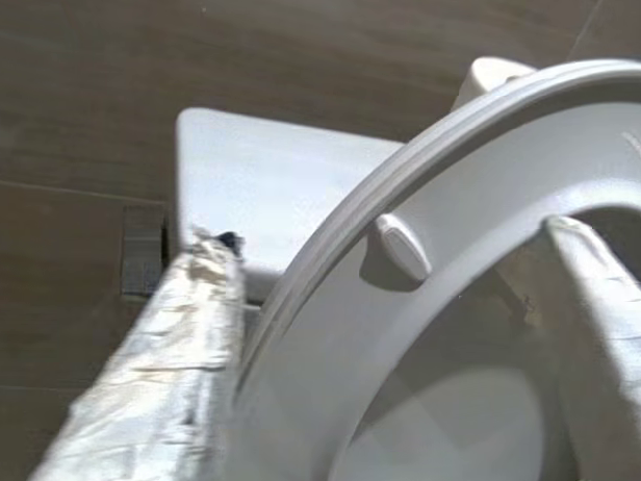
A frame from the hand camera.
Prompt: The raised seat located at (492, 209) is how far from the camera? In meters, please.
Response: 0.352 m

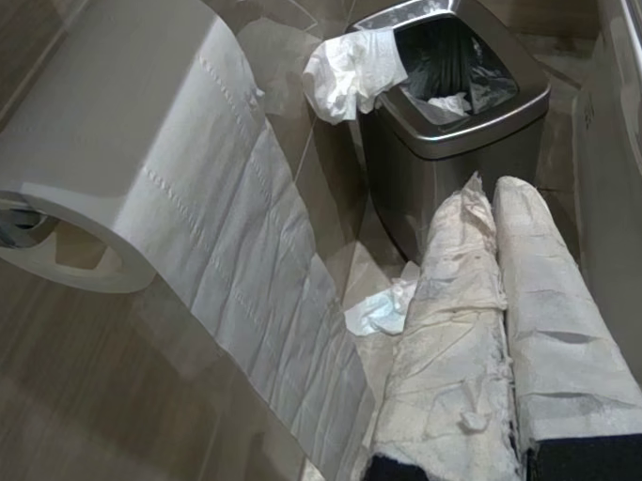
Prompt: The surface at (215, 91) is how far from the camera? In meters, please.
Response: 0.252 m

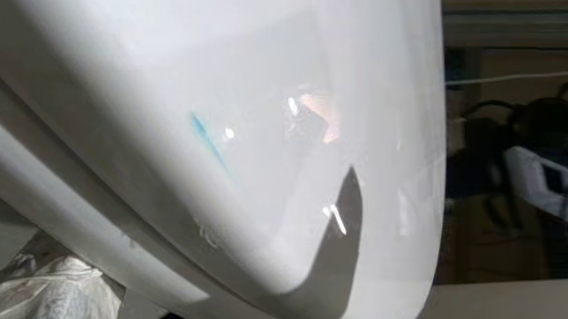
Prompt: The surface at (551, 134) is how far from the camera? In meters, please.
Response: 0.576 m

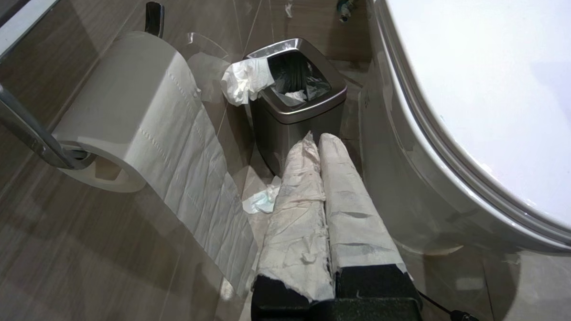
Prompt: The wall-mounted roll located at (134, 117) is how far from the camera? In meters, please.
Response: 0.207 m

